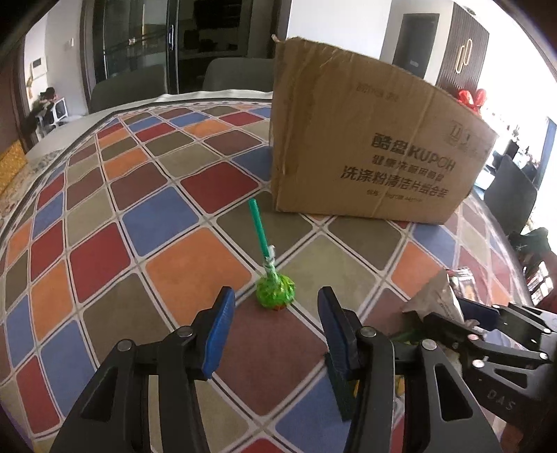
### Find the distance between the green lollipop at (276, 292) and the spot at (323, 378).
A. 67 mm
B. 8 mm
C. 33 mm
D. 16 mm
A.

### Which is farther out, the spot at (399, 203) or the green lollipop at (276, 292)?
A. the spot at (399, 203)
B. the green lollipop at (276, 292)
A.

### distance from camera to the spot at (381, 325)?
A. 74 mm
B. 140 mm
B.

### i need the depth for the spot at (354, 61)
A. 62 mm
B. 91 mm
B.

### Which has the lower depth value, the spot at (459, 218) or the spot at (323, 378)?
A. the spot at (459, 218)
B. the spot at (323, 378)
B.

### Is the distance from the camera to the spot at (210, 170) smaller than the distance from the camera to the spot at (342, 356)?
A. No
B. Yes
A.

